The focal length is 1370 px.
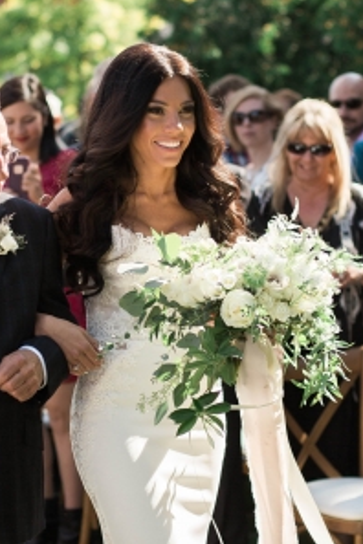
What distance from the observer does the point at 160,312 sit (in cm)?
414

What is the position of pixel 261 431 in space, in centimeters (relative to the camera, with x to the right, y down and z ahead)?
(25, 51, 445)

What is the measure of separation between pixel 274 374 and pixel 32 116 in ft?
12.3

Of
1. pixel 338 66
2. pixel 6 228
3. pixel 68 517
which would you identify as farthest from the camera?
pixel 338 66

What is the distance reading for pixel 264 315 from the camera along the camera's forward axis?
407 centimetres

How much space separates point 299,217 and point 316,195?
0.14 m

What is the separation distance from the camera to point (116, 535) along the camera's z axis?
4283 mm

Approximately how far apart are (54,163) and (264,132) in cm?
150

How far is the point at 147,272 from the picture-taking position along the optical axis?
14.8 ft

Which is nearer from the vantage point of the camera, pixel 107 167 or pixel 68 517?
pixel 107 167

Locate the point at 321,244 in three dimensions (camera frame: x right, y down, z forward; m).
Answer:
(0.43, -0.09, 4.24)

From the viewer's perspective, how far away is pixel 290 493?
462cm

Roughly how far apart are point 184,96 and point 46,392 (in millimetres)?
1167

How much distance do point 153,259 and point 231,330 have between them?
0.52m

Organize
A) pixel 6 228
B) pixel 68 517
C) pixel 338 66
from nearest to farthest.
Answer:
pixel 6 228 → pixel 68 517 → pixel 338 66

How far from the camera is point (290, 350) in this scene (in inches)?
175

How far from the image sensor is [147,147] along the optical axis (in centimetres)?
456

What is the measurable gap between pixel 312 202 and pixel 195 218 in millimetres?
2188

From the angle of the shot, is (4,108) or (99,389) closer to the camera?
(99,389)

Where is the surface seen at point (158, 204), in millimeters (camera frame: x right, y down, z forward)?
(-79, -234, 4725)

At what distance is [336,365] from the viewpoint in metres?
4.35

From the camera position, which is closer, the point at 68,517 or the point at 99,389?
the point at 99,389

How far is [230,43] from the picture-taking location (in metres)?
26.4
